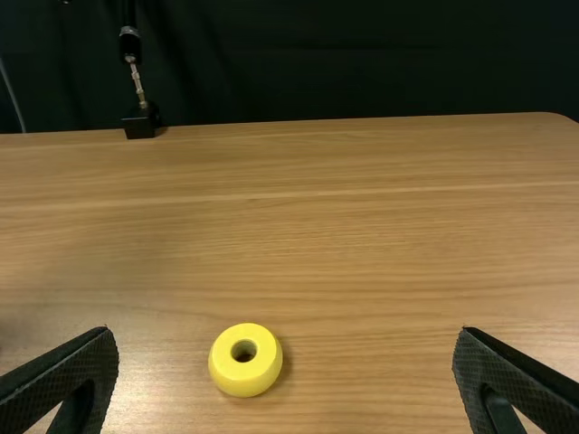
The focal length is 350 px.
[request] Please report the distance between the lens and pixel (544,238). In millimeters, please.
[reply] Roughly 339 mm from the viewpoint.
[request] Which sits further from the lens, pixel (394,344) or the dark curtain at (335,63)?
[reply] The dark curtain at (335,63) lies farther out.
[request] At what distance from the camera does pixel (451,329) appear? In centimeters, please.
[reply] About 26.1 cm.
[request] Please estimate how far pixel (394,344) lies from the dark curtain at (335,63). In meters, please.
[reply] Somewhere around 0.550 m.
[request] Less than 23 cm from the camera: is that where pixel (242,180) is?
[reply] no
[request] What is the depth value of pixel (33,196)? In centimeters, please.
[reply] Close to 43.8 cm.
